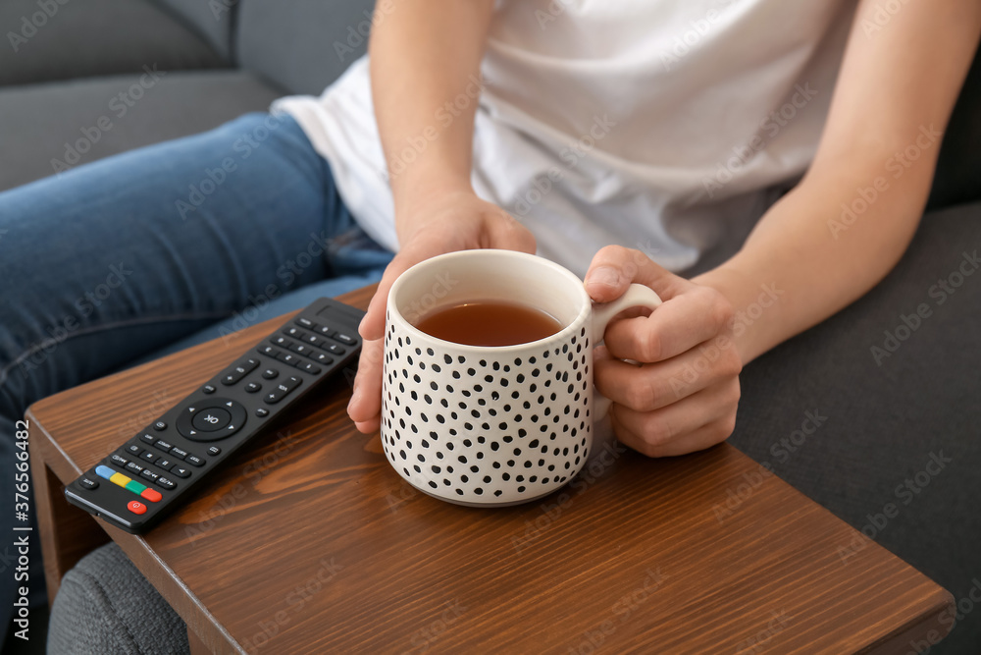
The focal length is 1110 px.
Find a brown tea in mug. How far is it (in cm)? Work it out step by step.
Location: (489, 323)
Edge pixels: (416, 323), (561, 324)
Span in pixels = √((561 − 416)² + (324 − 323)²) = 145 px
Actual span ≈ 6.5 cm
Depth = focal length × actual span / span in pixels = 1110 × 6.5 / 145 = 49.8 cm
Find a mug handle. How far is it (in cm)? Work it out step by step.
Location: (604, 319)
Edge pixels: (593, 418), (633, 284)
Span in pixels = √((633 − 593)² + (418 − 284)²) = 140 px
Actual span ≈ 6.2 cm
Depth = focal length × actual span / span in pixels = 1110 × 6.2 / 140 = 49.2 cm
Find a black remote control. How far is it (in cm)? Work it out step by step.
Location: (218, 418)
Edge pixels: (94, 513), (359, 309)
Span in pixels = √((359 − 94)² + (513 − 309)²) = 334 px
Actual span ≈ 15.8 cm
Depth = focal length × actual span / span in pixels = 1110 × 15.8 / 334 = 52.5 cm
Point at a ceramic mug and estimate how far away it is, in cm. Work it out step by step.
Location: (492, 387)
Edge pixels: (447, 499), (540, 257)
Span in pixels = √((540 − 447)² + (499 − 257)²) = 259 px
Actual span ≈ 10.9 cm
Depth = focal length × actual span / span in pixels = 1110 × 10.9 / 259 = 46.7 cm
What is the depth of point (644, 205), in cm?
75.4
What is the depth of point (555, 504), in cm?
50.0
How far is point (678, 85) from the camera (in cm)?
73.0
